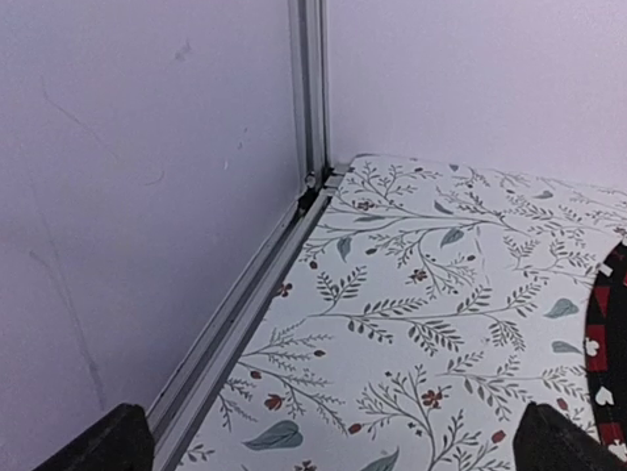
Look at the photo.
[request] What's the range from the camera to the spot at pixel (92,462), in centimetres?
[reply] 7.2 centimetres.
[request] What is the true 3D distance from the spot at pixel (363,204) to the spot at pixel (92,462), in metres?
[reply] 0.377 metres.
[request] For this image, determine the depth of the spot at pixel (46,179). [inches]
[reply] 7.5 inches.
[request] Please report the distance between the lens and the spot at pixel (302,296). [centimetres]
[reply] 33.7 centimetres.
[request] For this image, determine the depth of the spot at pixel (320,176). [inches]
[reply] 20.6 inches.
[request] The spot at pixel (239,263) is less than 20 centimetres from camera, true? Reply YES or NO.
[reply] NO.
